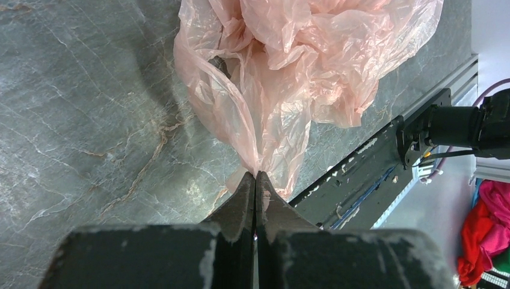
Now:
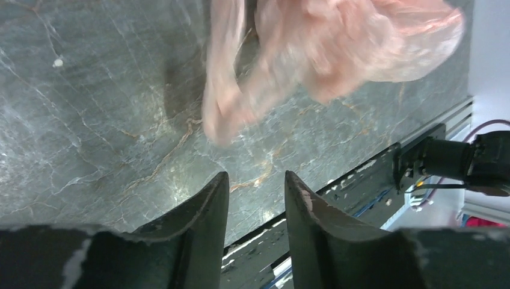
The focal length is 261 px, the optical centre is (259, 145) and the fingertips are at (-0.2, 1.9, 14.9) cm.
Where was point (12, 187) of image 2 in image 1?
out of view
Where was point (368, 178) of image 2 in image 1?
[371, 158]
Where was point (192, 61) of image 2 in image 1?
[154, 62]
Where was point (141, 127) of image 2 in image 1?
[107, 145]
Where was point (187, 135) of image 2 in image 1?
[162, 144]
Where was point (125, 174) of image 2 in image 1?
[97, 198]
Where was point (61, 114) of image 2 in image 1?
[8, 145]
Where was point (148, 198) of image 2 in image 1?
[129, 218]
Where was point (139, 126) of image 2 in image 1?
[104, 143]
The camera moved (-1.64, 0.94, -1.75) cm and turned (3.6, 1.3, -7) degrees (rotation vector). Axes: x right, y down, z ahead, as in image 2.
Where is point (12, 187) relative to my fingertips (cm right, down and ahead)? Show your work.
Match in image 1: out of view, so can't triangulate
Depth by eye ~ 13.1 cm
Right of the camera ~ -12.6 cm
Down from the camera ~ 2.1 cm
From the fingertips = (right, down, depth) - fingertips = (-12.6, 2.1, 13.1) - (-0.2, 1.9, 14.9) = (-12.4, 0.2, -1.8) cm
Between the fingers? no
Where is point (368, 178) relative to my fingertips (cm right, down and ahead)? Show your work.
Match in image 1: (371, 158)
Lens distortion: small
Corrected for the turn = (371, 158) rotated by (-3.6, -1.3, 7) degrees = (361, 187)
Disparity in y = 187 - 178 = 9 px, too small to triangulate
Depth by eye ~ 35.4 cm
Right of the camera = (x - centre x) * depth / focal length = (368 - 259) * 35.4 / 261 = 14.8 cm
Down from the camera = (y - centre y) * depth / focal length = (178 - 145) * 35.4 / 261 = 4.5 cm
From the fingertips = (right, down, depth) - fingertips = (14.8, 4.5, 35.4) - (-0.2, 1.9, 14.9) = (15.0, 2.6, 20.5) cm
Between the fingers? no
